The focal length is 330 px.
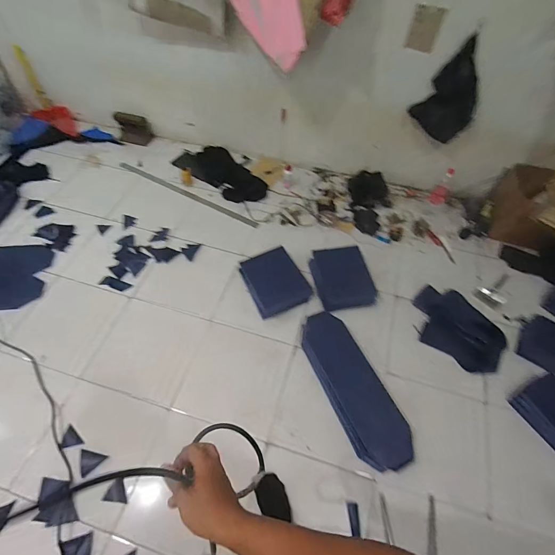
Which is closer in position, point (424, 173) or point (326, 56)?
point (326, 56)

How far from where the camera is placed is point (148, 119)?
2056 millimetres

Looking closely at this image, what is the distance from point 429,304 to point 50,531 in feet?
5.525

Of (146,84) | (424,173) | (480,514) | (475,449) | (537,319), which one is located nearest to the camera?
(480,514)

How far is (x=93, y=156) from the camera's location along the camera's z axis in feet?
6.576

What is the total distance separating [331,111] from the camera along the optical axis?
5.662ft

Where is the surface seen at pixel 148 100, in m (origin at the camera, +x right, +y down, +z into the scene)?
(-0.778, -1.067, 1.976)

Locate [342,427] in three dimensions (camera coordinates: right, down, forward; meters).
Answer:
(0.246, 0.572, 1.242)

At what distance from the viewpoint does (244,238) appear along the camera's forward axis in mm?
1727

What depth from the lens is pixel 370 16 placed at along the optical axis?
135.0 centimetres

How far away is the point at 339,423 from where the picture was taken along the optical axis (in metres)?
1.251

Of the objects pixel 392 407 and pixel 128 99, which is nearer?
pixel 392 407

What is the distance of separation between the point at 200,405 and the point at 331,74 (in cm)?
163.0

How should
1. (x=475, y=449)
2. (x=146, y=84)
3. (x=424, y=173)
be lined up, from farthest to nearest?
(x=146, y=84) → (x=424, y=173) → (x=475, y=449)

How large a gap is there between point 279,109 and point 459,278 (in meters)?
1.282

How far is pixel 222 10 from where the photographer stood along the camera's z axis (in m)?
1.423

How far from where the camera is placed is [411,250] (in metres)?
1.736

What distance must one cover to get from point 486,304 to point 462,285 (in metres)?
0.134

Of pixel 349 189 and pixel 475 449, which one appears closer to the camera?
pixel 475 449

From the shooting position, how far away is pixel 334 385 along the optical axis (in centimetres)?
130.5

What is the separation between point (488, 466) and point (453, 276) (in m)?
0.826

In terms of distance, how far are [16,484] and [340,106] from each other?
6.835 ft

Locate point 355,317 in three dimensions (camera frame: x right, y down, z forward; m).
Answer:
(0.359, 0.185, 1.503)
